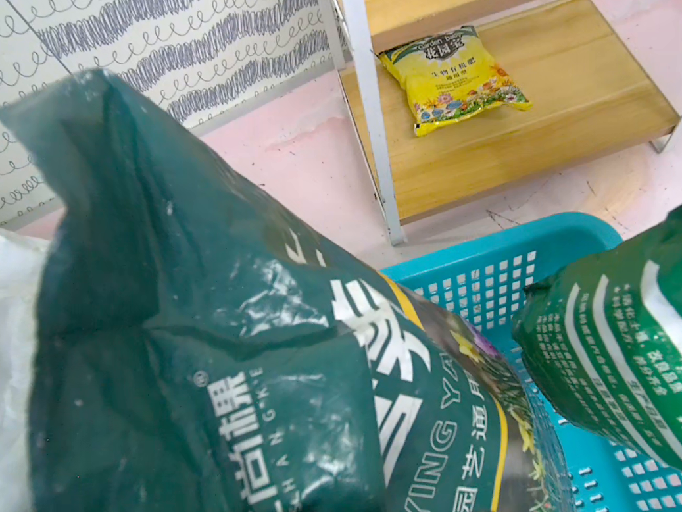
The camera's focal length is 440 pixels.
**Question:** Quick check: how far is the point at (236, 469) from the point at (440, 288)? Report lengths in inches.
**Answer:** 9.2 inches

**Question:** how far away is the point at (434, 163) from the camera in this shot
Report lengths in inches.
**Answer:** 16.5 inches

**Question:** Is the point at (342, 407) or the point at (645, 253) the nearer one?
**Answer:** The point at (342, 407)

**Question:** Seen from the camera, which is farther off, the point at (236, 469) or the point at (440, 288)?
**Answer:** The point at (440, 288)

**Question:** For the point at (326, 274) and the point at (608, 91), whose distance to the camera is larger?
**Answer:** The point at (608, 91)

